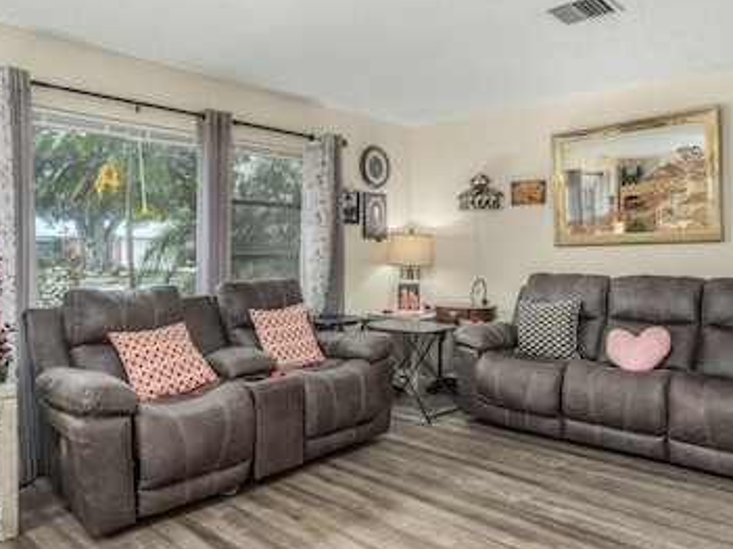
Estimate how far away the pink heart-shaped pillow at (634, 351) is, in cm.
362.3
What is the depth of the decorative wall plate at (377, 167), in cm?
532.0
